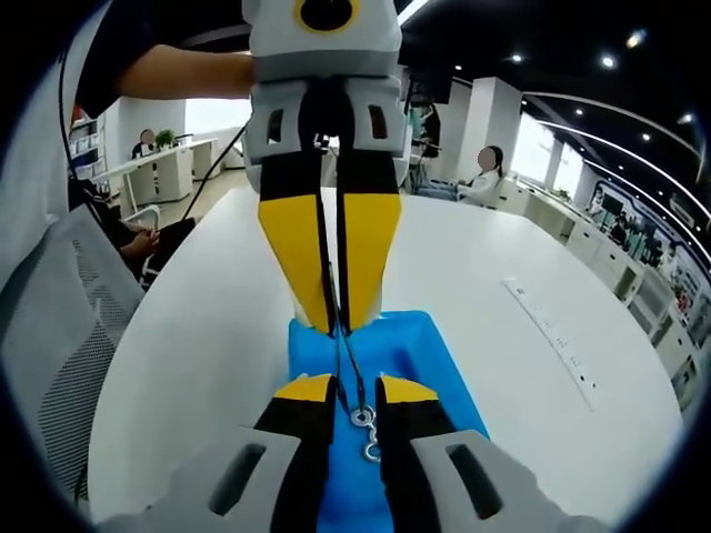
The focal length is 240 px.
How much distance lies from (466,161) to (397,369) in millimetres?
4359

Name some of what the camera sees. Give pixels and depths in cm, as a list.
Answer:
- washer [361, 416]: 16.2 cm
- container [428, 355]: 18.9 cm

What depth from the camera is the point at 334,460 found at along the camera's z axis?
13.0 cm

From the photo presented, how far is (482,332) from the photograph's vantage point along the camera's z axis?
26.1cm

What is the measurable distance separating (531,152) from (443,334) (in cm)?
541.2

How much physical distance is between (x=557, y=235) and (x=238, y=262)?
3631mm

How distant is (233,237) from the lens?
0.369m

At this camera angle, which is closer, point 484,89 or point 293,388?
point 293,388

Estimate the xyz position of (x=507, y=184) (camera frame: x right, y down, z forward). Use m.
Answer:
(2.101, -1.209, 2.653)

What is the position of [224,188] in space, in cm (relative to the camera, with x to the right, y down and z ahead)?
(-190.8, -119.1, 284.3)

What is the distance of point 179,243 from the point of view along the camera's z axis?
28.80 inches

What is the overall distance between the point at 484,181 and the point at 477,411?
82.01 inches

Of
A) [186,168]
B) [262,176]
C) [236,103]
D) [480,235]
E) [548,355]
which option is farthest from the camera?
[236,103]

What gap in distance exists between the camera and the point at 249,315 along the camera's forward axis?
237 millimetres

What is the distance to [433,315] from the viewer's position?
278mm

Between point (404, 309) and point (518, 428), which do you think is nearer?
point (518, 428)

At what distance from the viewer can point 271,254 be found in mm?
339

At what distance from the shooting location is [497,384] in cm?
19.7
